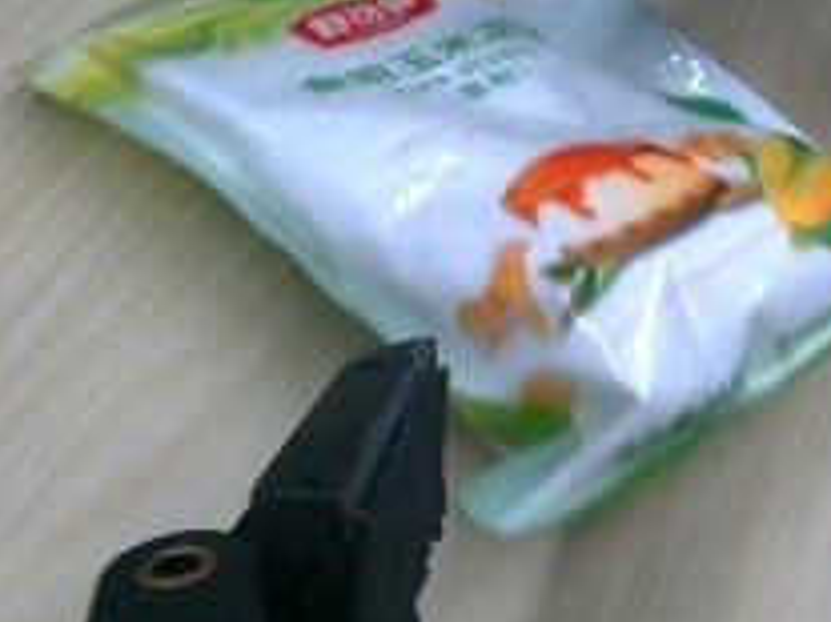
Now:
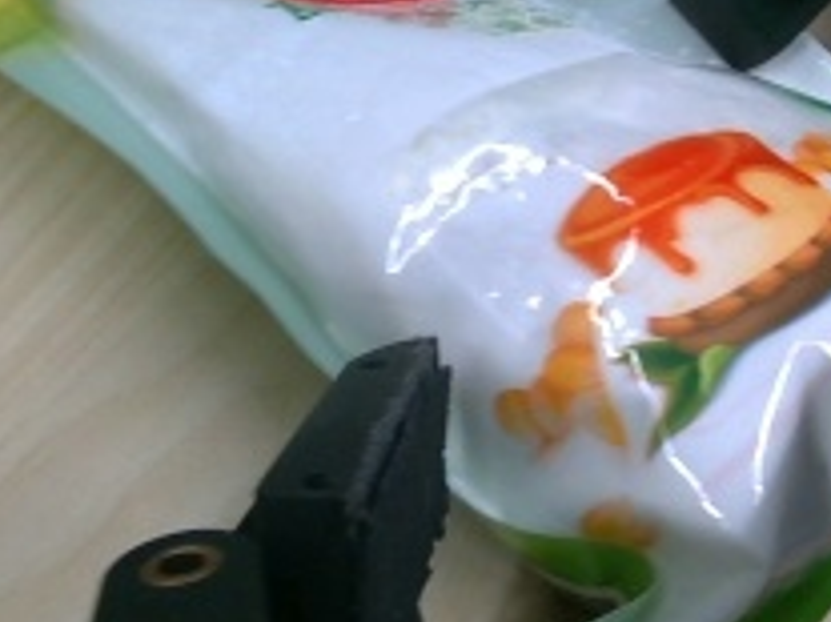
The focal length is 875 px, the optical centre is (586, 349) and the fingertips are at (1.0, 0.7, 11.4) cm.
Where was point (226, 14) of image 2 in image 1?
[264, 70]
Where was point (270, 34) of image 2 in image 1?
[297, 82]
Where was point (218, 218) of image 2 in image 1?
[262, 210]
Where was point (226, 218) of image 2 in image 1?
[267, 210]
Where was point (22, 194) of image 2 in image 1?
[110, 209]
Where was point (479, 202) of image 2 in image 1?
[446, 183]
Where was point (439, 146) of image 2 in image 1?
[418, 151]
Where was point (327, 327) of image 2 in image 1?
[341, 281]
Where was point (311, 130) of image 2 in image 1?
[326, 144]
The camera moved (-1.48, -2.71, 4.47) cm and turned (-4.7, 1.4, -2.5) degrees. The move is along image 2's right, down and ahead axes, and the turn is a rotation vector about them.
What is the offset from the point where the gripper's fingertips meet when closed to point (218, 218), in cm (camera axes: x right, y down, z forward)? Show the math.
In image 1: (262, 210)
Lens distortion: small
With the camera's turn undone = (262, 210) rotated by (4.7, -1.4, 2.5) degrees = (240, 119)
Parallax in y = 119 - 218 = -99 px
Pixels from centre = 119 - 349 = -230 px
Depth = (focal length * move down - pixels from centre * move ahead) / parallax = (875 * (-2.71) - (-230) * 4.47) / (-99) = (-2371.25 - (-1028.1)) / (-99) = -1343.15 / (-99) = 13.6 cm
Right of the camera = (x - centre x) * depth / focal length = (218 - 586) * 13.6 / 875 = -5.7 cm
Down from the camera = (y - centre y) * depth / focal length = (218 - 349) * 13.6 / 875 = -2.0 cm
From the fingertips = (right, down, depth) - fingertips = (-5.7, -2.0, 13.6) - (1.0, 0.7, 11.4) = (-6.7, -2.7, 2.2) cm
Between the fingers? no
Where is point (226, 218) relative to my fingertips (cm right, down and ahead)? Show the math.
In image 1: (267, 210)
Lens distortion: small
With the camera's turn undone = (267, 210) rotated by (4.7, -1.4, 2.5) degrees = (245, 119)
Parallax in y = 119 - 218 = -99 px
Pixels from centre = 119 - 349 = -230 px
Depth = (focal length * move down - pixels from centre * move ahead) / parallax = (875 * (-2.71) - (-230) * 4.47) / (-99) = (-2371.25 - (-1028.1)) / (-99) = -1343.15 / (-99) = 13.6 cm
Right of the camera = (x - centre x) * depth / focal length = (226 - 586) * 13.6 / 875 = -5.6 cm
Down from the camera = (y - centre y) * depth / focal length = (218 - 349) * 13.6 / 875 = -2.0 cm
From the fingertips = (right, down, depth) - fingertips = (-5.6, -2.0, 13.6) - (1.0, 0.7, 11.4) = (-6.6, -2.7, 2.2) cm
Between the fingers? no
